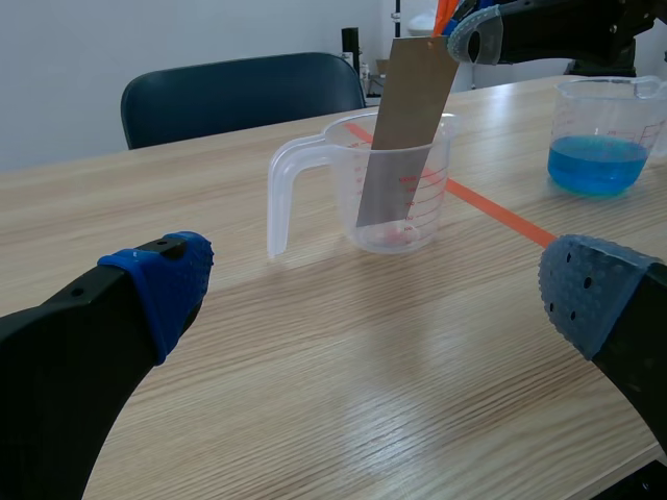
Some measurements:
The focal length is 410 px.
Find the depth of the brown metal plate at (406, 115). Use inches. 9.8
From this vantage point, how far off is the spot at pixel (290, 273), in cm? 30.1
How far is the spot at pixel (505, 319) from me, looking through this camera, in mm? 246
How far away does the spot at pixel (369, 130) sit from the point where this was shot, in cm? 32.3
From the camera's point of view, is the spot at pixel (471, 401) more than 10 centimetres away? Yep.
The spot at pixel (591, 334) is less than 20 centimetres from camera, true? Yep.
